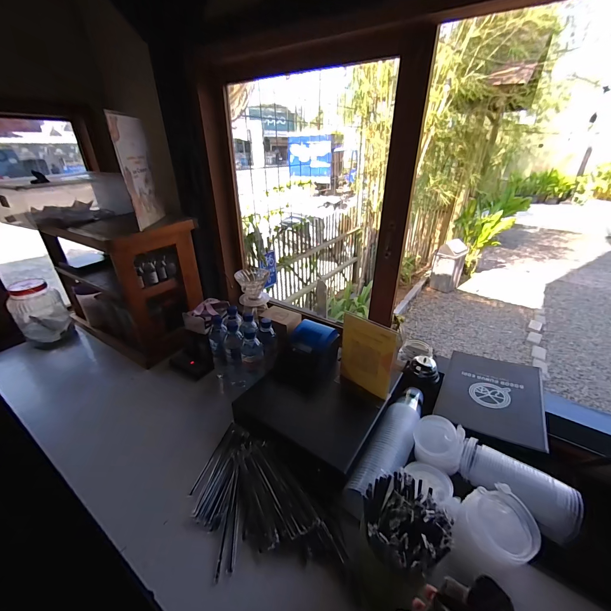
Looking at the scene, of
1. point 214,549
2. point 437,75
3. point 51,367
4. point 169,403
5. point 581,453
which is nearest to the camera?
point 214,549

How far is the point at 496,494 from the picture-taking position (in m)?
0.502

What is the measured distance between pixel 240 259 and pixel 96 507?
876 millimetres

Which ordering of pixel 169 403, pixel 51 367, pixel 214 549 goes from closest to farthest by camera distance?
1. pixel 214 549
2. pixel 169 403
3. pixel 51 367

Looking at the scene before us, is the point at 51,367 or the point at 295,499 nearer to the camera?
the point at 295,499

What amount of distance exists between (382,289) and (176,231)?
2.295ft

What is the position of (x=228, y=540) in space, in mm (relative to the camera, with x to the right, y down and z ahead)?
(-147, 451, 554)

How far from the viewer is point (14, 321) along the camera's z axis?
1.025 metres

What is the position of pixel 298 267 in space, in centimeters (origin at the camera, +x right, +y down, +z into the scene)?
(-6.5, -36.3, 277.0)

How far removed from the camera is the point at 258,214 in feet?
8.537

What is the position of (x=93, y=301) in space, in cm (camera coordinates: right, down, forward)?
(-81.1, -1.6, 110.7)

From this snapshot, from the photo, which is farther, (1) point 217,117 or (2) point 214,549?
(1) point 217,117

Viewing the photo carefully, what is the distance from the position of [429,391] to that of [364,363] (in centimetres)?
23.7

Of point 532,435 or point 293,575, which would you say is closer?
point 293,575

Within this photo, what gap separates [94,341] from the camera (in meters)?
1.179

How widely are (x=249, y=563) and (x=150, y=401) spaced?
553mm

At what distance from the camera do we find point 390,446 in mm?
651

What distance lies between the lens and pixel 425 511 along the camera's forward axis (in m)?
0.425

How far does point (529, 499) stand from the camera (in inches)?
22.14

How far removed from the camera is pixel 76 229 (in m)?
0.929

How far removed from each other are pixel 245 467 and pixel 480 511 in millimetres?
462

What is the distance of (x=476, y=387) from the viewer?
812 mm

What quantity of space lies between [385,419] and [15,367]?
1230 mm
